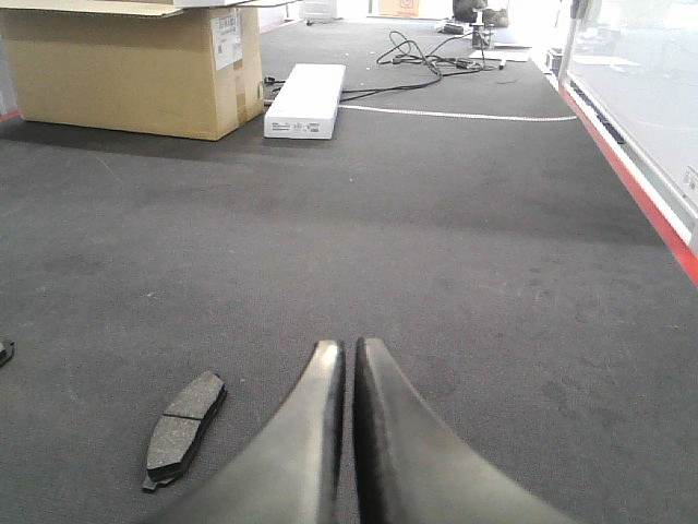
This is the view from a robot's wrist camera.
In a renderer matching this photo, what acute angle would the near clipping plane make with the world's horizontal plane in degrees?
60
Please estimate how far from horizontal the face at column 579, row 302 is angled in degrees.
0
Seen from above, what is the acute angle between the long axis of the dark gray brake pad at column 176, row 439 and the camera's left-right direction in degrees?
79
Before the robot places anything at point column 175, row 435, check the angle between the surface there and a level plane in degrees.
0
